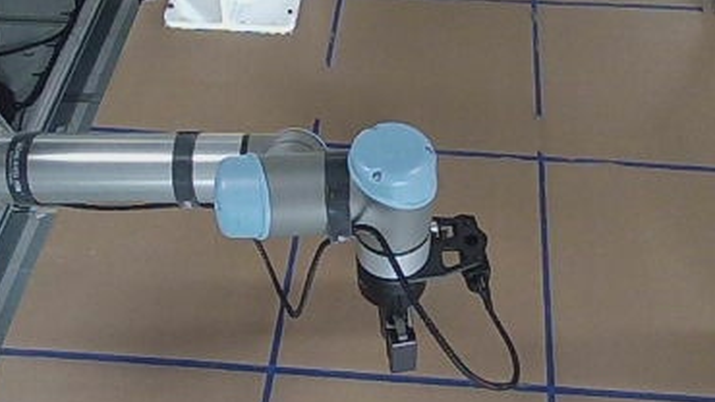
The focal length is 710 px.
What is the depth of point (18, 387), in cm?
100.7
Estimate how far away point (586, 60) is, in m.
1.373
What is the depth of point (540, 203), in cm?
118.4
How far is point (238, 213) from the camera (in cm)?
61.0
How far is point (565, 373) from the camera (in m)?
1.020
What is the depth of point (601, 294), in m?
1.091
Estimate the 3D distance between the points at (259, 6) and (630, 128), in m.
0.759
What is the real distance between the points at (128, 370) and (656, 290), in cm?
79.2
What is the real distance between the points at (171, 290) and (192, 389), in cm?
16.4
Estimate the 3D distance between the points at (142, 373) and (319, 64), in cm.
63.6
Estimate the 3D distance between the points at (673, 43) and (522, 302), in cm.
65.5
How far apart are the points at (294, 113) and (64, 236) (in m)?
0.432
